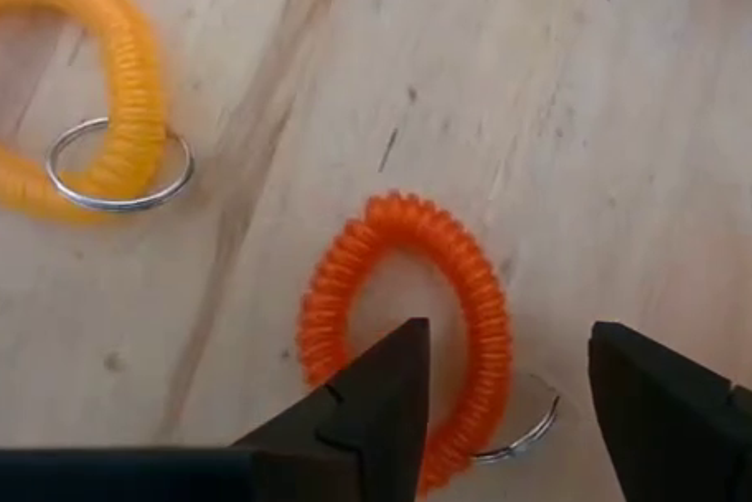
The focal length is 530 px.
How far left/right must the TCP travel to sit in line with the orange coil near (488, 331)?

left: 4 mm

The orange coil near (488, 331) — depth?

106 mm

